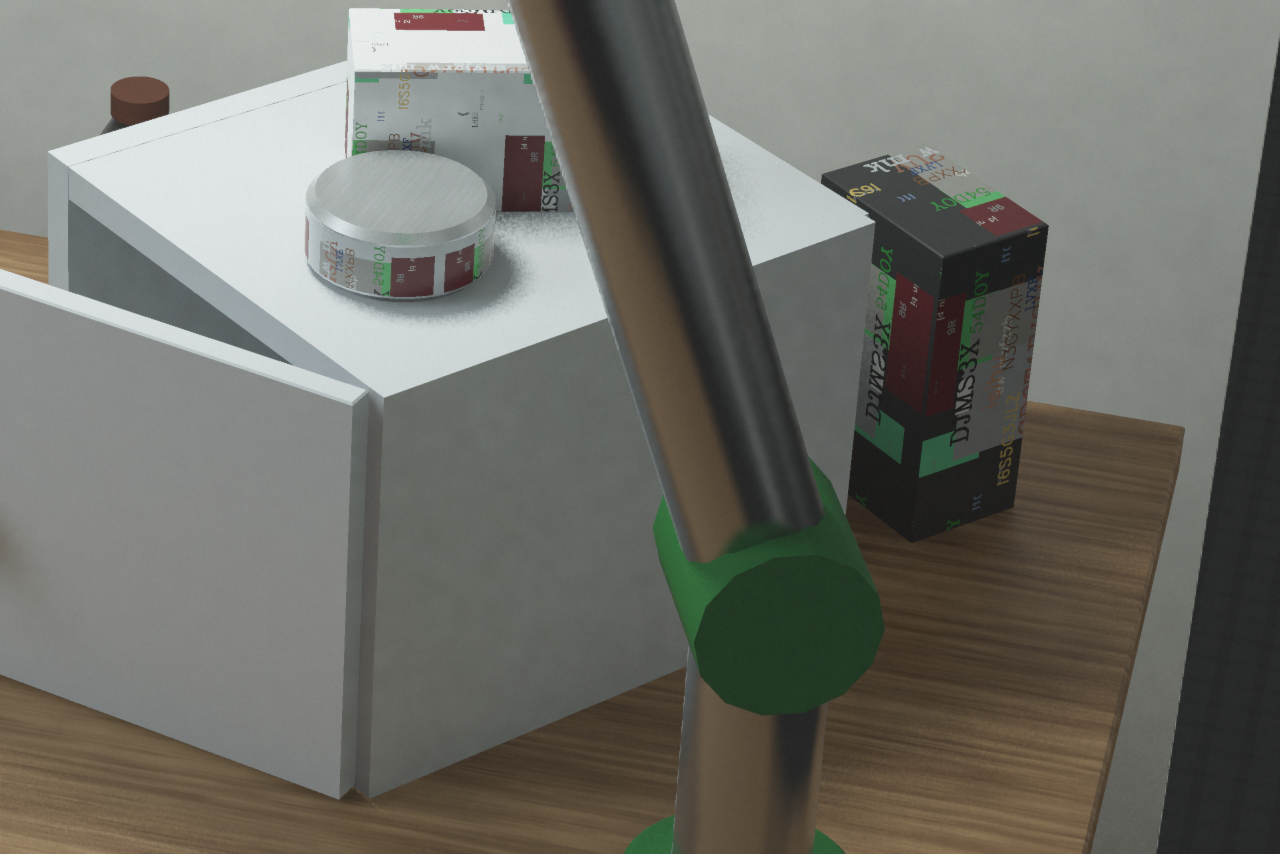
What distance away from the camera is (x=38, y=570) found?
6.827 feet

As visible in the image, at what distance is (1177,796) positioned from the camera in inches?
145.81

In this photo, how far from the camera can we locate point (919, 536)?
2.27m

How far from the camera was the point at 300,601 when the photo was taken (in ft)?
6.60

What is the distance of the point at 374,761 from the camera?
6.740ft

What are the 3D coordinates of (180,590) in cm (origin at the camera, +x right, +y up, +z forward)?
(-20.6, -7.3, 204.4)

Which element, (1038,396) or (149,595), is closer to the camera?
(149,595)

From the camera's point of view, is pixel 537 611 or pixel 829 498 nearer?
pixel 829 498

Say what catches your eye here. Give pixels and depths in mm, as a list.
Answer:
- box (941, 341): 2214 mm

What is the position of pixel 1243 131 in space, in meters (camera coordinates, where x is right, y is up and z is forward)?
(0.337, 0.165, 2.549)

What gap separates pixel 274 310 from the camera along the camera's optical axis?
201.0cm

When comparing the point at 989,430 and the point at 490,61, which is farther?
the point at 989,430

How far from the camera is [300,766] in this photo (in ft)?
6.75

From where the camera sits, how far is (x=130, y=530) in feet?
6.70

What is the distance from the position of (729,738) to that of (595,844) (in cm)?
16.2

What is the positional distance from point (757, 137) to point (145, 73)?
367 mm

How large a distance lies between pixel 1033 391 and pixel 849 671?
0.81 meters

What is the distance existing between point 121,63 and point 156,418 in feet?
2.36
